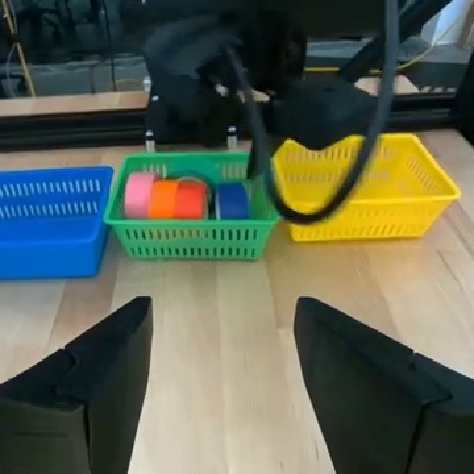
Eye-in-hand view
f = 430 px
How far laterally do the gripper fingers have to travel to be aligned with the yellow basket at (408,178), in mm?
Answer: right by 224 mm
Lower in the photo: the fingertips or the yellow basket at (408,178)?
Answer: the fingertips
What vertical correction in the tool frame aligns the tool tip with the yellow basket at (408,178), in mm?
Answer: down by 34 mm
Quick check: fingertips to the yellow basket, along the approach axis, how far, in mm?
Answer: roughly 343 mm
